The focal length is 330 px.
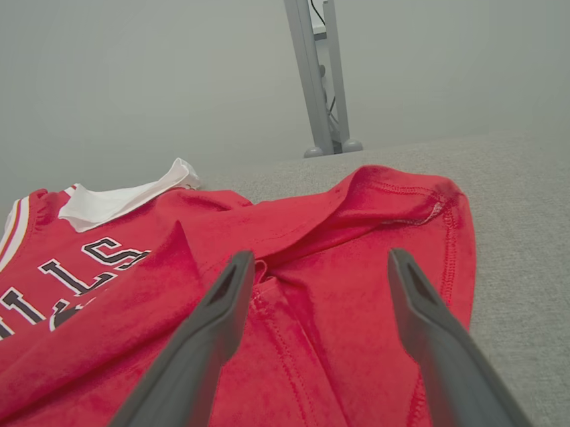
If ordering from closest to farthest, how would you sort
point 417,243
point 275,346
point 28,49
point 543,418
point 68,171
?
point 543,418 < point 275,346 < point 417,243 < point 28,49 < point 68,171

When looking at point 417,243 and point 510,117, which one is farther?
point 510,117

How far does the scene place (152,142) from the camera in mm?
664

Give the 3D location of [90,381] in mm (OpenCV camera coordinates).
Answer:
(-105, 90, 179)

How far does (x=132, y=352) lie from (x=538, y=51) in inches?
26.08

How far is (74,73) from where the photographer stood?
1.973 ft

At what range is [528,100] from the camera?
533 millimetres

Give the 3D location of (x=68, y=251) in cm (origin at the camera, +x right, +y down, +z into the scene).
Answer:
(-16.8, 3.0, 26.9)

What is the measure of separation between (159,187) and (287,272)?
0.168 meters

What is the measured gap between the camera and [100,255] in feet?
0.853

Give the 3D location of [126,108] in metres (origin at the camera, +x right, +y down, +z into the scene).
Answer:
(-0.285, -0.188, 0.630)

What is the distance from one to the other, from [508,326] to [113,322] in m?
0.209

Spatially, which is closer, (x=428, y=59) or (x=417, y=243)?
(x=417, y=243)

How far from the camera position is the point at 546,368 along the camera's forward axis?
0.435ft

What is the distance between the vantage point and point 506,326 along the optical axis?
15.2cm

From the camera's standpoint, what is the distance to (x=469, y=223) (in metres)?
0.202

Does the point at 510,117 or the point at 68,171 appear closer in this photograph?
the point at 510,117

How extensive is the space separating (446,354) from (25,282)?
0.286 meters

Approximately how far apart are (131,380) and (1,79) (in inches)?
27.02

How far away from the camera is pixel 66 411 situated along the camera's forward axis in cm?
16.9

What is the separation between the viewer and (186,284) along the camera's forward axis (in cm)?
20.1

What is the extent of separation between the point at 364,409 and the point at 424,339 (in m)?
0.087

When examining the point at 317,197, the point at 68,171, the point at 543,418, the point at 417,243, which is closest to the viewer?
the point at 543,418
